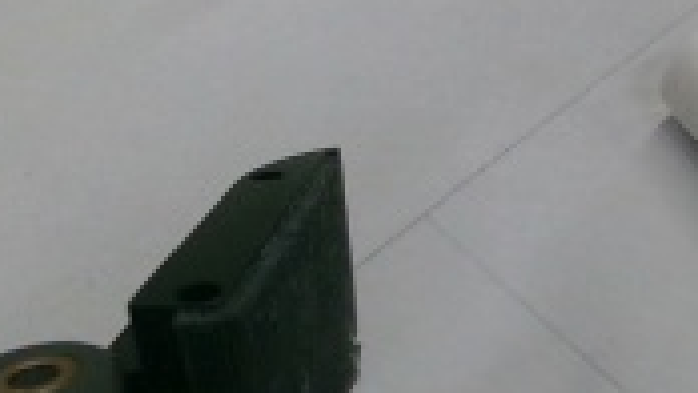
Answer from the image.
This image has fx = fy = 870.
### The spot at (619,206) or the spot at (238,250), which one's closer?
spot at (238,250)

### I want to know how far the spot at (563,242) is from the camera. Measure in centimetres. Roughly is fine. Just the number.
17

### In this picture, how far from the camera is the spot at (447,54), in centimetres? Roughly is fine. Just the number.
21

### Is it the spot at (150,386) or the spot at (611,194) that's closer to the camera?
spot at (150,386)

### In the actual world, the spot at (447,54) is how far from the spot at (150,386), in centimetres? Roughly is fine. Just the number.
14

### Need depth of the spot at (70,378) from the camera. Measure in centimetres. Roughly is fine. Just the number.
8

